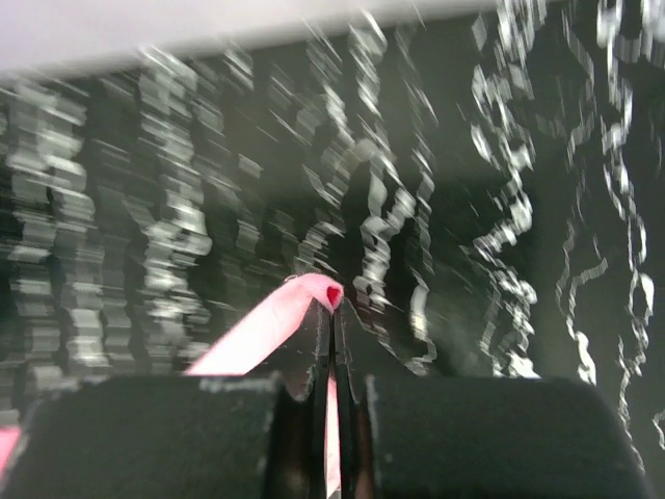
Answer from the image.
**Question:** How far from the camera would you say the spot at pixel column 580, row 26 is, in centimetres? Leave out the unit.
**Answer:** 36.2

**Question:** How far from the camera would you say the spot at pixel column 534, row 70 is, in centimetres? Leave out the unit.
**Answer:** 36.7

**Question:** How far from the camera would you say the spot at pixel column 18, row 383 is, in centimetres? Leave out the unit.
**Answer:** 44.4

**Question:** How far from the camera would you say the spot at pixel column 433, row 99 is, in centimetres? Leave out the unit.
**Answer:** 38.0

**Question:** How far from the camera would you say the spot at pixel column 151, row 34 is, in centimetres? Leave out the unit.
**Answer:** 39.8

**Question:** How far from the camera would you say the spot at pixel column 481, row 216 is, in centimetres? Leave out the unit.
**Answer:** 37.3

